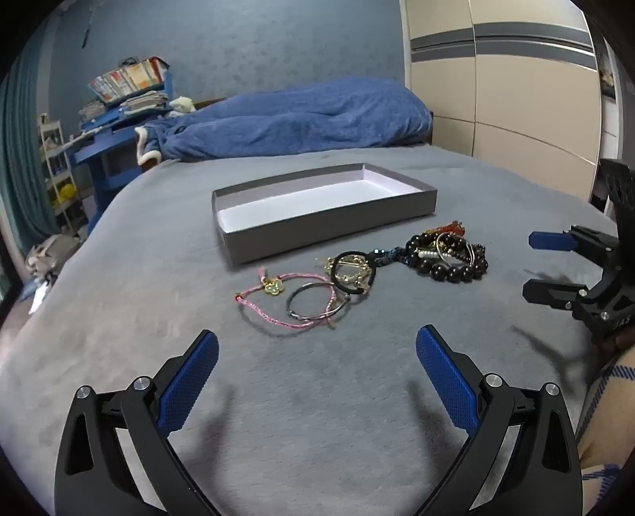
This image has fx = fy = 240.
Which has the larger depth value, the spot at (x=308, y=58) or the spot at (x=132, y=135)?
=> Between the spot at (x=132, y=135) and the spot at (x=308, y=58), the one that lies farther from the camera is the spot at (x=308, y=58).
What's the z-distance of the spot at (x=391, y=420) from the camera in metres?
=> The estimated depth of the spot at (x=391, y=420) from the camera is 0.104 m.
What distance is the spot at (x=128, y=137) from the camera at in metres?
=> The estimated depth of the spot at (x=128, y=137) from the camera is 0.951 m.
What depth would a depth sensor at the camera report for the spot at (x=478, y=439) in metres?
=> Judging by eye, the spot at (x=478, y=439) is 0.040 m from the camera.
